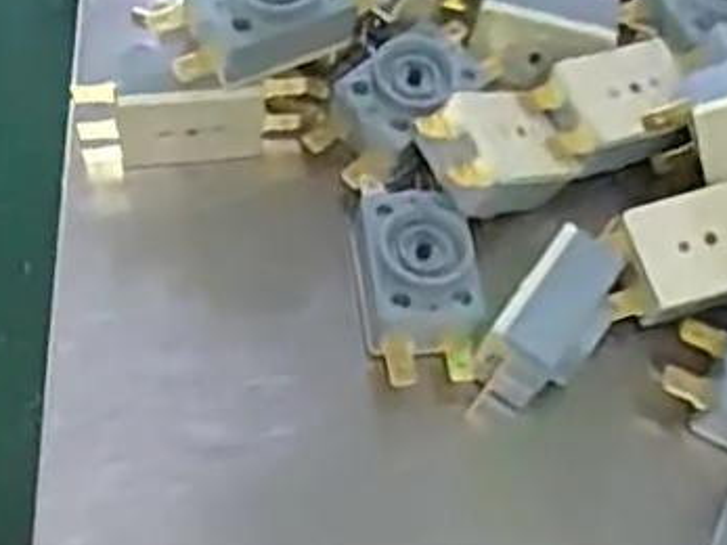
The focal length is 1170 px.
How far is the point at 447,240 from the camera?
0.938 ft

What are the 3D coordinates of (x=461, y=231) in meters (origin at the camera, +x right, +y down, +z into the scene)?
(0.024, -0.010, 0.287)

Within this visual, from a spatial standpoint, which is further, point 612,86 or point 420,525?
point 612,86

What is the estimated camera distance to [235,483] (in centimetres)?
27.1

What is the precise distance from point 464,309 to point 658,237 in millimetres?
54

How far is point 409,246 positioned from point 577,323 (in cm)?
4.4

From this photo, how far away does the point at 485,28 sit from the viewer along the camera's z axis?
324 millimetres

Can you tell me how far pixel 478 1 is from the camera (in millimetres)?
325

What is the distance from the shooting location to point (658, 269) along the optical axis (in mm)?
294

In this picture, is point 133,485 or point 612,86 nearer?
point 133,485

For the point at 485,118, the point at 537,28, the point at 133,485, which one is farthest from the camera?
the point at 537,28

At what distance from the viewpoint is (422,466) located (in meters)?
0.279

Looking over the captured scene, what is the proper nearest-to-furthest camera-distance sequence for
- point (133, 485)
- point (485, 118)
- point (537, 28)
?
point (133, 485)
point (485, 118)
point (537, 28)

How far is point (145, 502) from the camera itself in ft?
0.869

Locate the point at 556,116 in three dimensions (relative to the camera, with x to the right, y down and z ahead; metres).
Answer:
(0.051, -0.041, 0.316)

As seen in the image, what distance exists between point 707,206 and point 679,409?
0.168 ft

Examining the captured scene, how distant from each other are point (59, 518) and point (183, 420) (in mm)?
38

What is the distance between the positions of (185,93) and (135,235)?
0.042 meters

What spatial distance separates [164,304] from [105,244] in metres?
0.023

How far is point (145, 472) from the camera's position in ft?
0.881

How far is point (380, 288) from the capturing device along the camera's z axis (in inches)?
11.05

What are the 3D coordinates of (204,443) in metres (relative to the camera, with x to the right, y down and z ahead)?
(-0.038, 0.041, 0.275)
